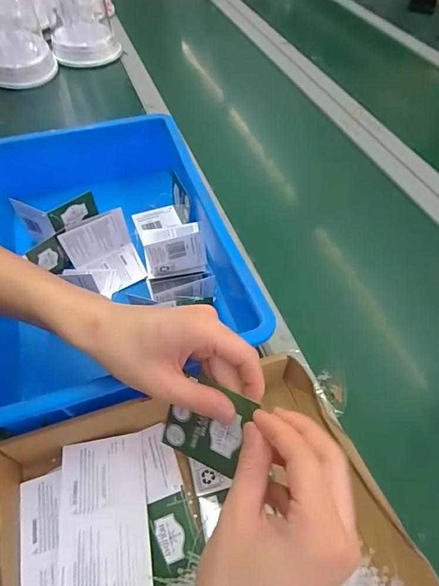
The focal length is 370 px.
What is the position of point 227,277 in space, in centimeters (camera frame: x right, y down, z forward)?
(1.1, -1.8, 48.1)

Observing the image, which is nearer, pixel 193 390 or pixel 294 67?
pixel 193 390

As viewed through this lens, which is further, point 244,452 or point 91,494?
point 91,494

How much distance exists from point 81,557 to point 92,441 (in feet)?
0.299

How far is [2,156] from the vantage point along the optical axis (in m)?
0.530

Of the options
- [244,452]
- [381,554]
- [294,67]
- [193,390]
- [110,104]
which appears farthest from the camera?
[294,67]

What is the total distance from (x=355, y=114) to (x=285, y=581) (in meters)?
0.808

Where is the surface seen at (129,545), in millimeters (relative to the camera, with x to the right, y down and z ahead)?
(-72, 205, 298)

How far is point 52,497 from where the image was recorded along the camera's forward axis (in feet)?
1.061

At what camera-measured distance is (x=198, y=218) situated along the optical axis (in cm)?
51.4

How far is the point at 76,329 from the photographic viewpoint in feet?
0.922

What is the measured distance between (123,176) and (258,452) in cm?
51.2

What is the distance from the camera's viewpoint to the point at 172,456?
352 mm

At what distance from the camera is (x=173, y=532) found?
31.3 centimetres

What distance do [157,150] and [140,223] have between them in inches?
5.13

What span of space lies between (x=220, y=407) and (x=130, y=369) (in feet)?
0.223

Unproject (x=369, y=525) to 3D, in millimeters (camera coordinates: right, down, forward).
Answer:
(124, 193, 298)

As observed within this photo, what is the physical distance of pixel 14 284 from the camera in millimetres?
301

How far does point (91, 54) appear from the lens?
0.872m

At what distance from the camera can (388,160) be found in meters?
0.657

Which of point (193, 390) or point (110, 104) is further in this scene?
point (110, 104)

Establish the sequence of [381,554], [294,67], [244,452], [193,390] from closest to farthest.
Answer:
[244,452] → [193,390] → [381,554] → [294,67]

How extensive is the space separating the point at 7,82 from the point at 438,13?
1.164 meters
